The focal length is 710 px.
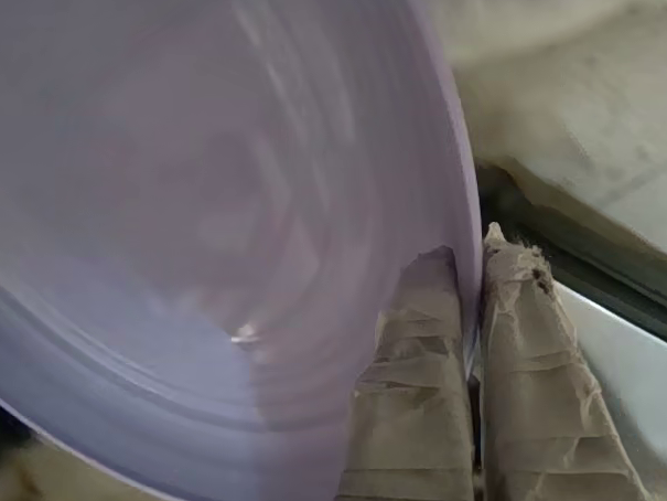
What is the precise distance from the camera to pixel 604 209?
0.641 m

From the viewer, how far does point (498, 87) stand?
65.9 cm

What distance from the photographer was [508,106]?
0.660 meters

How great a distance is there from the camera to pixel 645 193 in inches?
24.18

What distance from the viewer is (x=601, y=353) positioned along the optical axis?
0.419 metres

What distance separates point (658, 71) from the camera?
22.44 inches

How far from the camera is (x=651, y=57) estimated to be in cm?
56.9

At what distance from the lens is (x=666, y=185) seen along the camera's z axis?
23.67 inches

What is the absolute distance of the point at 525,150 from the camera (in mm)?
666
